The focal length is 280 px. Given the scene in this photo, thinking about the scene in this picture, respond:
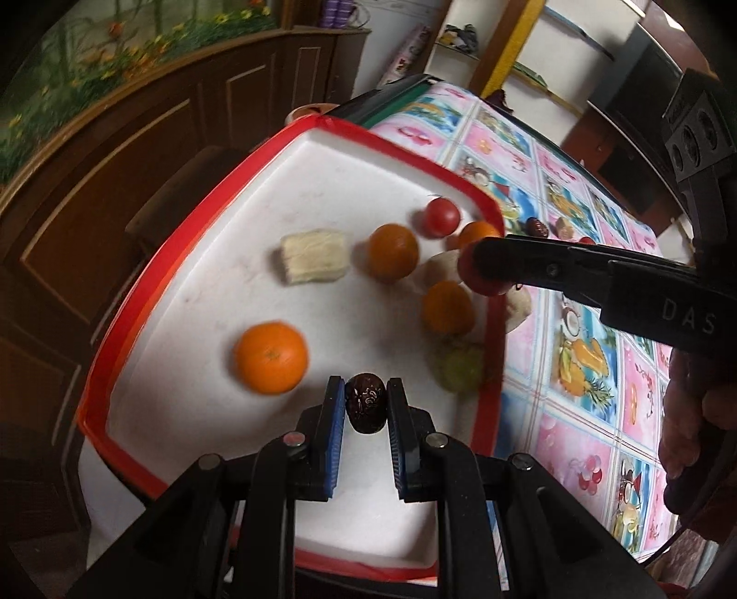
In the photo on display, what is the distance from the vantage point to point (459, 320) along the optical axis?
154 millimetres

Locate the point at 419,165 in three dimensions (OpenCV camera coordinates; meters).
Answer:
(0.048, -0.131, 0.227)

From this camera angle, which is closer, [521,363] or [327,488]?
[327,488]

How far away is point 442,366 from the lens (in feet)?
0.510

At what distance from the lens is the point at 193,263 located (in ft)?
0.490

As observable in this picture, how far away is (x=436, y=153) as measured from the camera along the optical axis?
0.941ft

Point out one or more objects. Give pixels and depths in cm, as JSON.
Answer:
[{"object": "blurred green grape", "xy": [456, 366], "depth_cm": 15.0}, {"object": "glossy red tomato", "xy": [441, 218], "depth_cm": 19.6}, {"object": "small date", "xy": [366, 402], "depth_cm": 10.7}, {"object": "tray", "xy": [194, 240], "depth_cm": 14.3}]

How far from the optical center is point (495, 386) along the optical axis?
5.64 inches

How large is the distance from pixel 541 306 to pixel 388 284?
153 mm

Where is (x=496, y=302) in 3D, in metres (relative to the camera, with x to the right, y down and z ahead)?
(0.089, -0.006, 0.179)

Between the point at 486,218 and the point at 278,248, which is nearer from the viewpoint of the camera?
the point at 278,248

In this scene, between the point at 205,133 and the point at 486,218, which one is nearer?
the point at 486,218

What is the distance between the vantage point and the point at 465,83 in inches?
41.29

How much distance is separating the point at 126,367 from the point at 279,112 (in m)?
1.388

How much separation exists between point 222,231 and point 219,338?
75 mm

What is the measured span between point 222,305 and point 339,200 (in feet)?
0.385

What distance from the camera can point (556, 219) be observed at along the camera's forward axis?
30.8 cm

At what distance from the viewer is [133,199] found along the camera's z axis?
565mm
